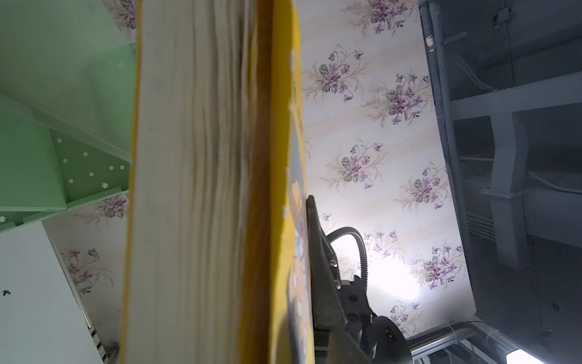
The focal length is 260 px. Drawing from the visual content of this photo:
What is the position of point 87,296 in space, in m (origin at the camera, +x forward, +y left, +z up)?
(0.558, 0.475, -0.249)

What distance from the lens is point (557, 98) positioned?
1.781 meters

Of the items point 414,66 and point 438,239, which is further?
point 438,239

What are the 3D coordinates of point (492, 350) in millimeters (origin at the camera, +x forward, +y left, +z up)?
(733, -516, -409)

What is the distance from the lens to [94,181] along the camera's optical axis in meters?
0.368

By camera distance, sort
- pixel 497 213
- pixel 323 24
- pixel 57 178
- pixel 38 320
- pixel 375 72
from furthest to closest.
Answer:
pixel 497 213, pixel 375 72, pixel 323 24, pixel 38 320, pixel 57 178

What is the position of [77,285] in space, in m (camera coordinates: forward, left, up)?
(0.549, 0.493, -0.223)

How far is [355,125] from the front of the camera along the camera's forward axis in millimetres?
702

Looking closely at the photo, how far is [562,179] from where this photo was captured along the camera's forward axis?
204.1 centimetres

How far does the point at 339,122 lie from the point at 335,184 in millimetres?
145

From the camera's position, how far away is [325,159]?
69.0 centimetres

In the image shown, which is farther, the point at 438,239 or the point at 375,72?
the point at 438,239

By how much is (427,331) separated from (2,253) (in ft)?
3.258

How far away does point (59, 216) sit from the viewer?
0.528 m

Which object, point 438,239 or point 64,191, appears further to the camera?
point 438,239

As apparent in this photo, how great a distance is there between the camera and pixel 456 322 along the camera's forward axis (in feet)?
2.674

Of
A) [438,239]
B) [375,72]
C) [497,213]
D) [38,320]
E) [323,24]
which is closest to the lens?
[38,320]

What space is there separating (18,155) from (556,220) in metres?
2.746

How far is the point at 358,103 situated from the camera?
2.289 feet

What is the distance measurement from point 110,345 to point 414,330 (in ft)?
2.685

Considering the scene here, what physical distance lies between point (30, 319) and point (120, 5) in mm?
571

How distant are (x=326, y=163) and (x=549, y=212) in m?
2.163

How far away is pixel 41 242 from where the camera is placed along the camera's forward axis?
16.94 inches
